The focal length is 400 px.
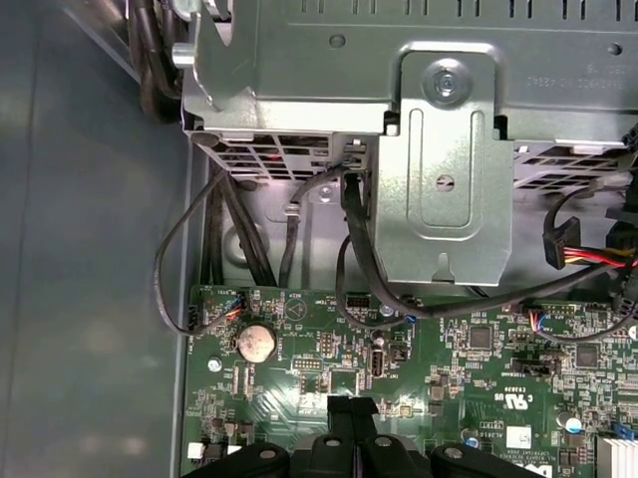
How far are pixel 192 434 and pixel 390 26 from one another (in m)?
0.222

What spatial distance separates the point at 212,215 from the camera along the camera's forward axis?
0.784 ft

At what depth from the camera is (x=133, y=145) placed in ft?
0.524

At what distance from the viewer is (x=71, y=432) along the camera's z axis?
12.7 cm

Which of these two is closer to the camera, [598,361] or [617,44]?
[617,44]

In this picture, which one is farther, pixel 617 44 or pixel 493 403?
pixel 493 403

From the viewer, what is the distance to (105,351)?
14.5cm

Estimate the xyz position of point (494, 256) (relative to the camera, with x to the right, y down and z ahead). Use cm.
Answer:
(6.2, 0.4, 13.8)

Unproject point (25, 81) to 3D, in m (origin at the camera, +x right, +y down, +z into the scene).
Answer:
(-0.077, -0.043, 0.102)

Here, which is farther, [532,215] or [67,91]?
[532,215]

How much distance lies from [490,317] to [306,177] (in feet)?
0.423

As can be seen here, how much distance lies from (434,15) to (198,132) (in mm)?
98

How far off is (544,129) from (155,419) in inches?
8.36

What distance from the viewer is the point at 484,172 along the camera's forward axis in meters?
0.139

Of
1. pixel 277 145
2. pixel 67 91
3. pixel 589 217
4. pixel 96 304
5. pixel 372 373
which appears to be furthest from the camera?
pixel 589 217

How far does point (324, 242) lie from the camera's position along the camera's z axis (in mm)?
237

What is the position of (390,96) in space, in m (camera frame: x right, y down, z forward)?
(0.026, -0.054, 0.143)

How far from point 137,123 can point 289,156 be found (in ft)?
0.213

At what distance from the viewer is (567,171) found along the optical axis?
184 mm

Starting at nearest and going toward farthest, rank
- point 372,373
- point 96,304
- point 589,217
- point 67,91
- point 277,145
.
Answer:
1. point 67,91
2. point 96,304
3. point 277,145
4. point 372,373
5. point 589,217

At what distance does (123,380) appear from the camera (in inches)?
6.27

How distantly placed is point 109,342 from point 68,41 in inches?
4.06

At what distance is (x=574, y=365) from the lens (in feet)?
0.701
